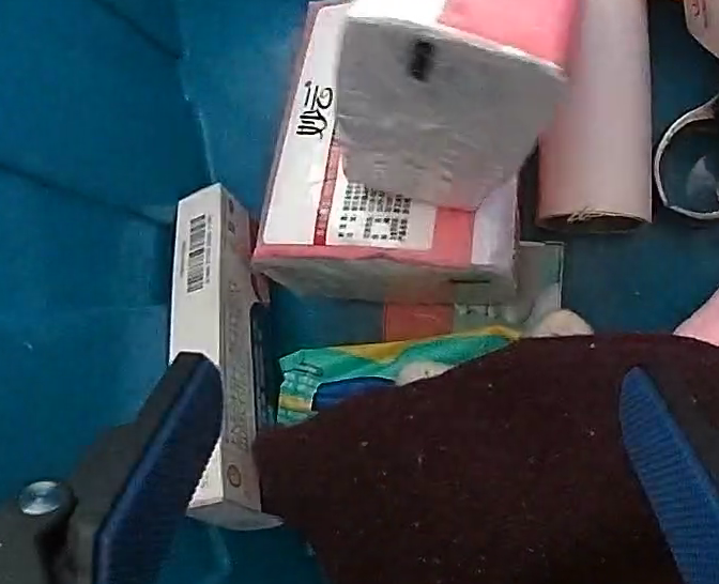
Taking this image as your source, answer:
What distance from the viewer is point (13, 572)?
6.9cm

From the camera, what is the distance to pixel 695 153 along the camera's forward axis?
225mm

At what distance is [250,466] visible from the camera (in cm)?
21.8

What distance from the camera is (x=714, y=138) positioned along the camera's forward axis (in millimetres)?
222

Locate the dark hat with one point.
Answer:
[525,540]

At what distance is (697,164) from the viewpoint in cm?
22.5

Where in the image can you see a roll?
(600, 102)
